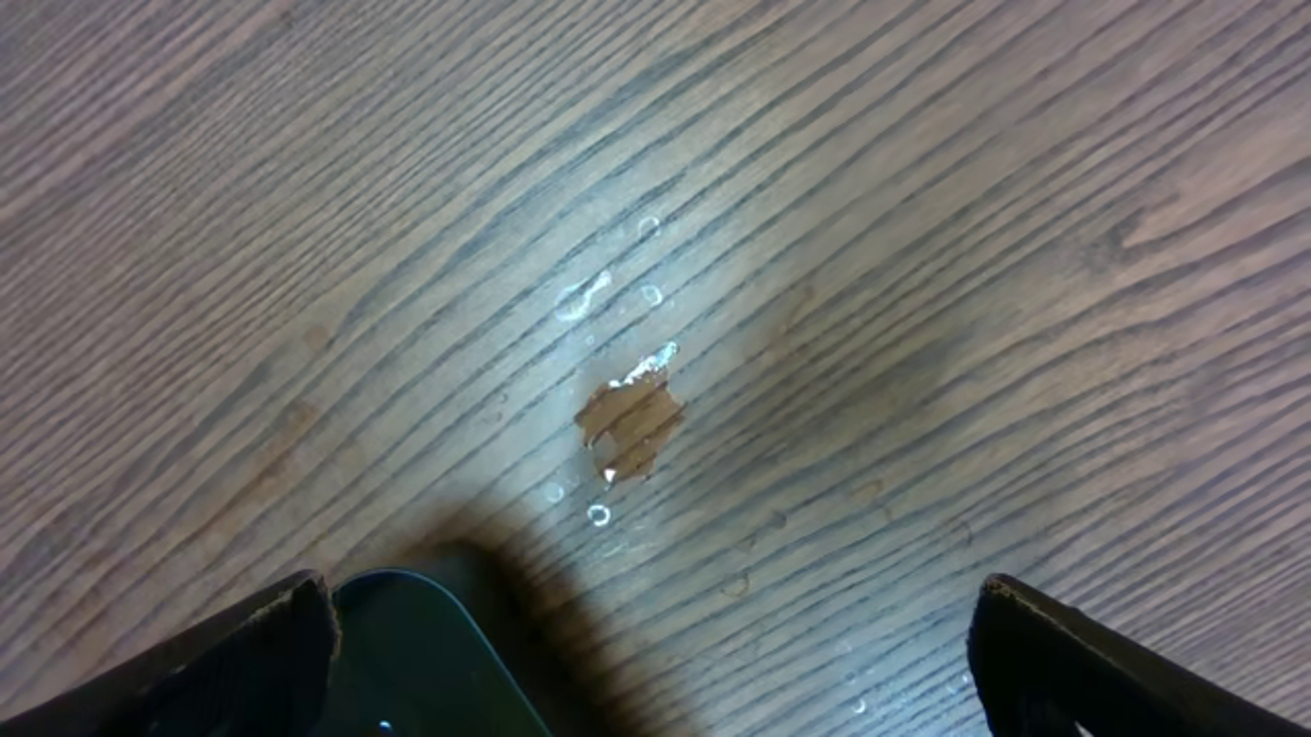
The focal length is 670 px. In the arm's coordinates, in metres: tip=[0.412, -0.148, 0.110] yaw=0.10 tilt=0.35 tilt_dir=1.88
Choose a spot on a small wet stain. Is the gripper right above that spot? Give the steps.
Small wet stain: pixel (629, 418)
Spot straight below the gripper: (678, 443)
Error right in the picture ~ -0.015 m
Error up in the picture ~ 0.008 m
Picture right, in the arm's axes = (cos(yaw), sin(yaw)) = (cos(0.10), sin(0.10)) = (0.995, 0.100)
Picture up, in the arm's axes = (-sin(yaw), cos(yaw)) = (-0.100, 0.995)
Move = error right * picture right + error up * picture up = -0.015 * (0.995, 0.100) + 0.008 * (-0.100, 0.995) = (-0.016, 0.006) m
Target = tip + move = (0.412, -0.148) + (-0.016, 0.006) = (0.396, -0.142) m
Length of the move = sqrt((-0.016)**2 + 0.006**2) = 0.017 m
Lined up (within 0.02 m)? 0.017 < 0.02, so yes
